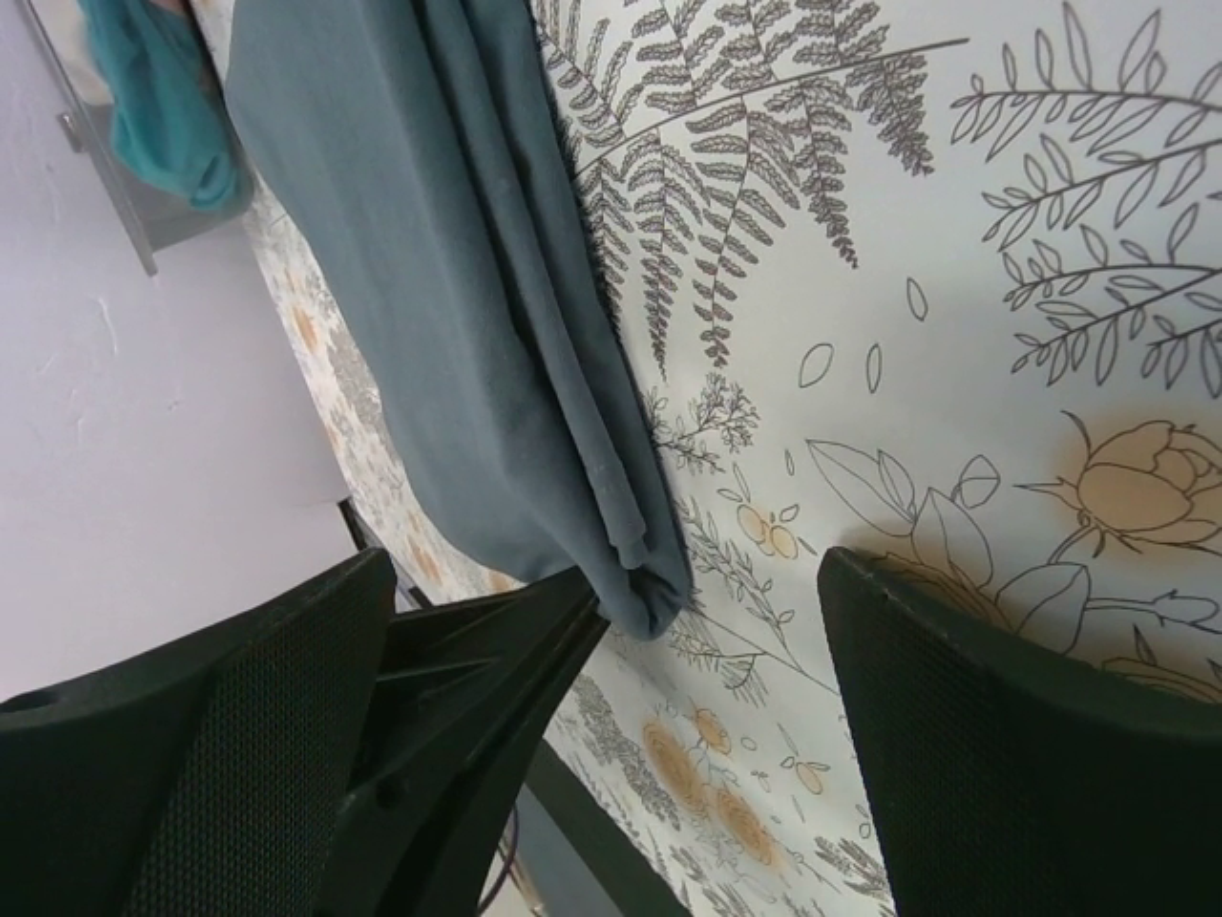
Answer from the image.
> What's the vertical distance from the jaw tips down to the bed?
4.0 cm
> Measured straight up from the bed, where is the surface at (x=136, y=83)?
5.0 cm
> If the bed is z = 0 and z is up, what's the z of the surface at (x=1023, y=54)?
0.0 cm
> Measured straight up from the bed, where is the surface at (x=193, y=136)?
2.9 cm
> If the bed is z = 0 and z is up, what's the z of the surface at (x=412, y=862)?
9.6 cm
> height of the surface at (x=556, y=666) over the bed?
3.9 cm
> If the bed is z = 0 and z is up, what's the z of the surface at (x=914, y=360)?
0.0 cm
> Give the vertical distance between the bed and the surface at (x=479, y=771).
7.1 cm
